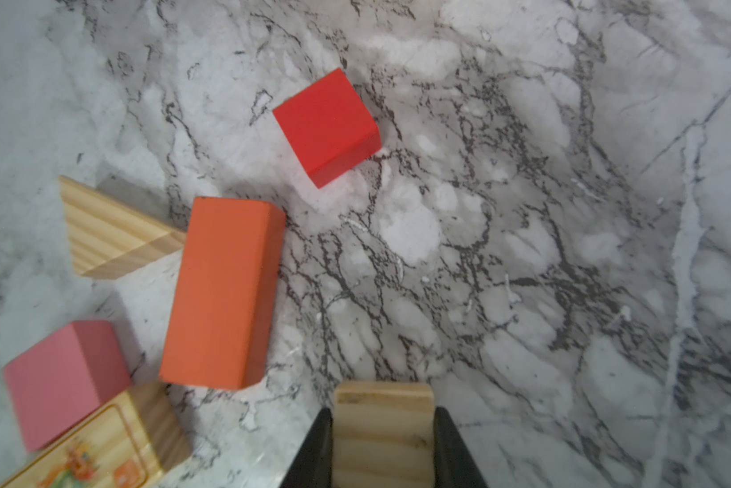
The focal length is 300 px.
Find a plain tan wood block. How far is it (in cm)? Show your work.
Pixel: (119, 239)
Opposite edges: (89, 276), (124, 204)
Span in the image = √((124 - 89)² + (276 - 204)²) = 80 px
Real span ≈ 2.8 cm
Distance = focal length × real span / span in the image = 300 × 2.8 / 80 = 10.5 cm
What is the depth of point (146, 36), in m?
0.14
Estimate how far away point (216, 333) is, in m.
0.10
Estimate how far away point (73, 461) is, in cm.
9.6
